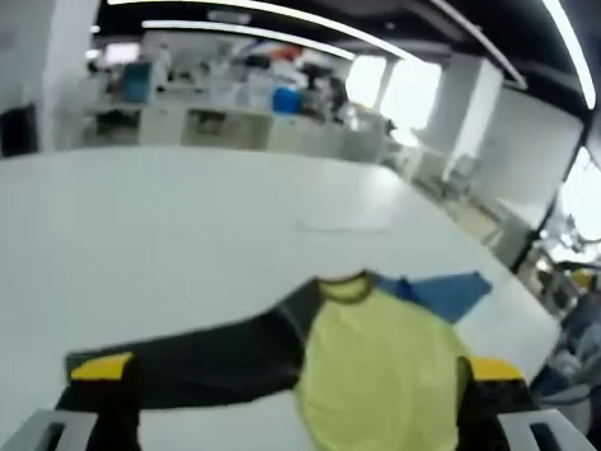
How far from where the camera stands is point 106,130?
3218mm

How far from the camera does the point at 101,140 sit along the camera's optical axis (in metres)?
2.792

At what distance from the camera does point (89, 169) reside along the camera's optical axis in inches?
26.17

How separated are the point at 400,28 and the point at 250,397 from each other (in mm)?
6302

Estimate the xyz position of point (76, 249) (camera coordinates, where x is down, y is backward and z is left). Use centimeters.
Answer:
(3.6, -38.6, 42.7)

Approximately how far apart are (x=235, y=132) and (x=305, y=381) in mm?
4760

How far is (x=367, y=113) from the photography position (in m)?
2.418

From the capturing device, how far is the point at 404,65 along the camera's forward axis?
5.667 meters

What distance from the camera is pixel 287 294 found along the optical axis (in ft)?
1.471

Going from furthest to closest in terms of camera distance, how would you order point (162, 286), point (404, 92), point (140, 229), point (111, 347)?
point (404, 92) → point (140, 229) → point (162, 286) → point (111, 347)

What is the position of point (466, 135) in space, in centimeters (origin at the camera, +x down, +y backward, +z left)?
(-154.9, -371.3, -275.2)

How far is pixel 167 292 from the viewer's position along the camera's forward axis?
0.380 meters

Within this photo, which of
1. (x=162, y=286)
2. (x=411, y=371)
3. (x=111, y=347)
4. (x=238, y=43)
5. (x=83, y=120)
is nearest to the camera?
(x=111, y=347)

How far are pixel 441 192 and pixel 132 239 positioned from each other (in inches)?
155.53

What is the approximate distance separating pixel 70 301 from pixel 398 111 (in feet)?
23.214

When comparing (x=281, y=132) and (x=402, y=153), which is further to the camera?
(x=402, y=153)

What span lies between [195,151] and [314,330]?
82.6cm

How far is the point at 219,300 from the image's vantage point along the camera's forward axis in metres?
0.398

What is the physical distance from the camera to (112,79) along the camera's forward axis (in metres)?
1.678

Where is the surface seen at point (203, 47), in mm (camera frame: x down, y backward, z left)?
(-5089, -6101, 2660)

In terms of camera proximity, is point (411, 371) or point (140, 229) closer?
point (411, 371)

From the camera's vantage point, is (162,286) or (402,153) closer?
(162,286)

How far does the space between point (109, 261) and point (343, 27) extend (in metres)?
5.938
